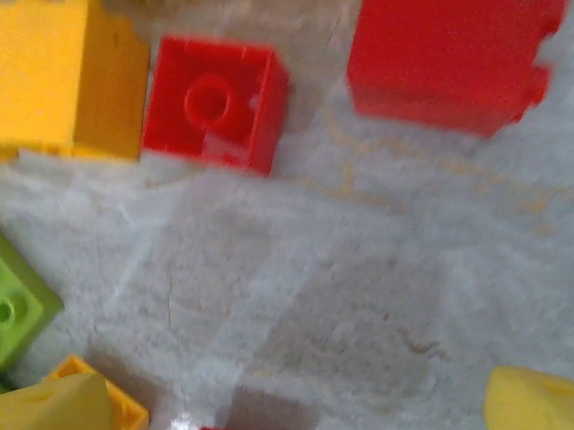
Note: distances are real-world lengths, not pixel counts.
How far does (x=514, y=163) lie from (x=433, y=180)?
0.022 metres

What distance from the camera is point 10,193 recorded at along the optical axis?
15.7 cm

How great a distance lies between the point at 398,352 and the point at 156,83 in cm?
9.9

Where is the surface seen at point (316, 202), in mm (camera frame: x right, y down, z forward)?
(9, -4, 133)

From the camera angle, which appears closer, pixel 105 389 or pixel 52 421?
pixel 52 421

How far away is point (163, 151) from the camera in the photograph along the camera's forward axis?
0.118 m

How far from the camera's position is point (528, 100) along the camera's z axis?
0.096 meters

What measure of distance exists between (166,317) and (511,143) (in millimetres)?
114

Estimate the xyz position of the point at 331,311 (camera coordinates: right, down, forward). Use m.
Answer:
(0.013, 0.028, 0.131)

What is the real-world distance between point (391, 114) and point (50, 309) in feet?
0.401

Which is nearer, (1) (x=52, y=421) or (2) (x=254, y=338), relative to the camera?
(1) (x=52, y=421)

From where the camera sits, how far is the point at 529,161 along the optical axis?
120 millimetres

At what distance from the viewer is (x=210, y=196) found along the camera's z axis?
141 millimetres

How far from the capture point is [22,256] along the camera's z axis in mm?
155

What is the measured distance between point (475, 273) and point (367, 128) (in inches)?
1.99

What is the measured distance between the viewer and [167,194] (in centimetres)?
14.4

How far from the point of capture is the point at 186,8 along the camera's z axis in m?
0.145

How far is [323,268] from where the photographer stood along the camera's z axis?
0.132m

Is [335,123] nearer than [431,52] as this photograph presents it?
No

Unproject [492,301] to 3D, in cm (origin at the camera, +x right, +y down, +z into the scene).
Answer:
(5.6, 2.3, 12.1)

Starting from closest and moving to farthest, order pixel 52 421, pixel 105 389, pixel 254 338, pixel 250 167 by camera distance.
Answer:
pixel 52 421
pixel 105 389
pixel 250 167
pixel 254 338

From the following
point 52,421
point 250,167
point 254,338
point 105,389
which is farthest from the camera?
point 254,338

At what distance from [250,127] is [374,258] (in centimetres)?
5.2
